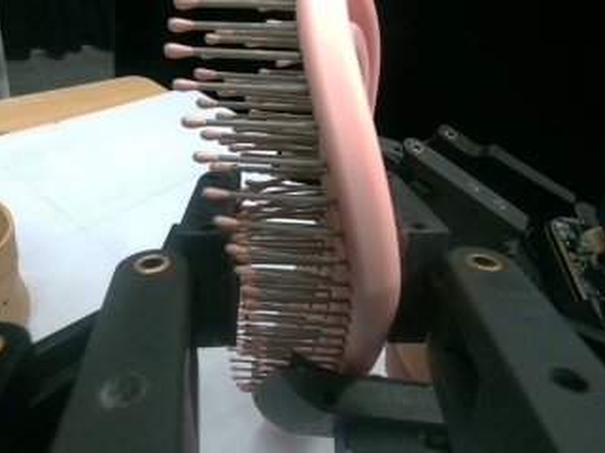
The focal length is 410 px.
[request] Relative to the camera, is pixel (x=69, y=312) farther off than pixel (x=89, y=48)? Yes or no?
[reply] No.
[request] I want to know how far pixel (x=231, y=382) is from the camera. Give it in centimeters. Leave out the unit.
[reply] 25.9
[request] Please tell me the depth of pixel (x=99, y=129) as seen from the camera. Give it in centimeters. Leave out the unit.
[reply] 42.1
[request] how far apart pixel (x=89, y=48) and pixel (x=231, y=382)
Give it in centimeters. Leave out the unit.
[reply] 241.1
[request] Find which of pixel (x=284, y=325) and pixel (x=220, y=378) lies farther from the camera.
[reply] pixel (x=220, y=378)
